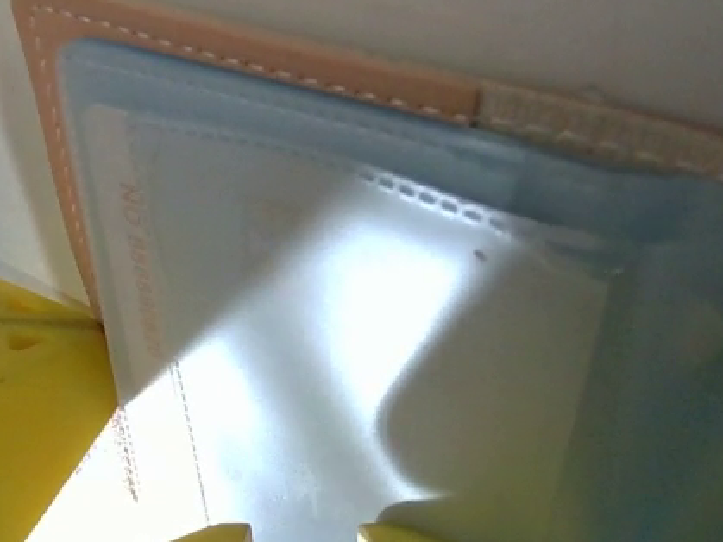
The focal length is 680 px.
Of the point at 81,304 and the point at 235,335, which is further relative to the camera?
the point at 81,304

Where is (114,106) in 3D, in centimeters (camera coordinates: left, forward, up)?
(3.0, 8.1, 2.0)

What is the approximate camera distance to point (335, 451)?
0.088 metres

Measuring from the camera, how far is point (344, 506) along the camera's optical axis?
0.305ft

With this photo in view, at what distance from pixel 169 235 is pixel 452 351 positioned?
39 mm

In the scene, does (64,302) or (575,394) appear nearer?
(575,394)

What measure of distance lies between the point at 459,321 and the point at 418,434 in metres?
0.017

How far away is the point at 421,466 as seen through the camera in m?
0.081

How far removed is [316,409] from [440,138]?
0.130 feet

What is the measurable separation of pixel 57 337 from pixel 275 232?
5.1 cm

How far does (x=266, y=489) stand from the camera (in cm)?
10.1

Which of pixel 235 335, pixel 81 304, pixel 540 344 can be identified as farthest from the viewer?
pixel 81 304

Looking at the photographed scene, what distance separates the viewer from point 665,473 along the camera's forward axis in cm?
6.7

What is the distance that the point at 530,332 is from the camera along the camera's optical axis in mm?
65

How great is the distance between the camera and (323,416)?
3.38 inches

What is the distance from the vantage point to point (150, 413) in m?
0.110

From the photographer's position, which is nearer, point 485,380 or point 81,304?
point 485,380

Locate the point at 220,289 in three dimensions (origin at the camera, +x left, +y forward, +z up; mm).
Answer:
(18, 85, -2)

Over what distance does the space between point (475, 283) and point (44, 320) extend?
77mm

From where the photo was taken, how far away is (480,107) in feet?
0.203

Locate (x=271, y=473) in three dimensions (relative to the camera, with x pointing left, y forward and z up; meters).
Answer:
(0.013, 0.098, -0.030)

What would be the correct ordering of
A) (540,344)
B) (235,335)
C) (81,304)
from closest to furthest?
(540,344)
(235,335)
(81,304)
